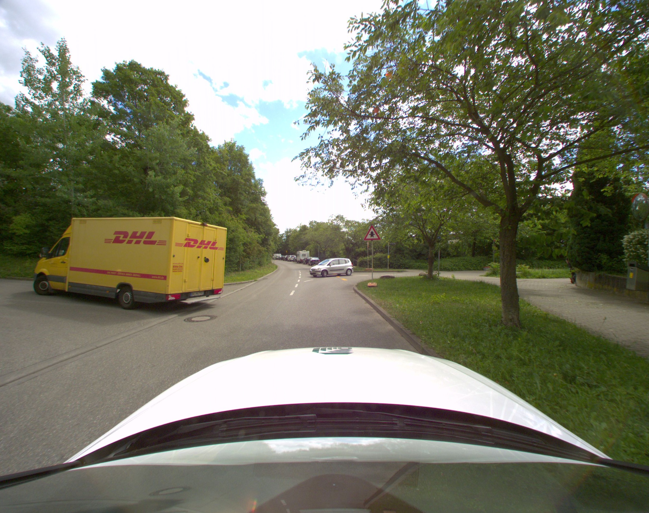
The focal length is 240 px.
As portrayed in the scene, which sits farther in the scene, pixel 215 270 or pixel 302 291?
pixel 302 291

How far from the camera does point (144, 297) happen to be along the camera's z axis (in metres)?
6.79

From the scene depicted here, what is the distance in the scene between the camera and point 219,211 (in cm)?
1910

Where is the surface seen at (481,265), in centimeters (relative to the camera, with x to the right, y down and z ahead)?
(1532, 100, 2444)

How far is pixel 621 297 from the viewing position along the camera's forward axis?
8.03 metres

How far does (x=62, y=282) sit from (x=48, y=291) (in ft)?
3.43

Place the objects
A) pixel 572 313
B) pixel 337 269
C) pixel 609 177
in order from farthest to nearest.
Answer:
pixel 337 269, pixel 572 313, pixel 609 177

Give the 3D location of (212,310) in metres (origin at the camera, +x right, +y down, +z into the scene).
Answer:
(-3.60, 1.67, 7.49)

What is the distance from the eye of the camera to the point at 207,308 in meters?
7.63

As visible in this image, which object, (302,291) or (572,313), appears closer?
(572,313)

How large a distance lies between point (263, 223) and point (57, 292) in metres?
17.5

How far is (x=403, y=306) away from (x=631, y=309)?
18.8 feet

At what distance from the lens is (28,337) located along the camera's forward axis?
15.2 feet

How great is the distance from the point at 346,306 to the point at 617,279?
999cm

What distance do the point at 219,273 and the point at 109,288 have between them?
312cm

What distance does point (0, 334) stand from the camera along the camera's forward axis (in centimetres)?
471

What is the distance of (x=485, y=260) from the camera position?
25.0 m

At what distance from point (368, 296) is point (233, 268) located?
14.1 meters

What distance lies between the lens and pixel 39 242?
495 inches

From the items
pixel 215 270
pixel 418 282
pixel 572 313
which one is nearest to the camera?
pixel 572 313

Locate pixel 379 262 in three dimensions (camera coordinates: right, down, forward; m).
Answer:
(6.04, 0.90, 29.26)

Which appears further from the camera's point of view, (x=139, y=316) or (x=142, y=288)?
(x=142, y=288)

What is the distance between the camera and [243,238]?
18.5m
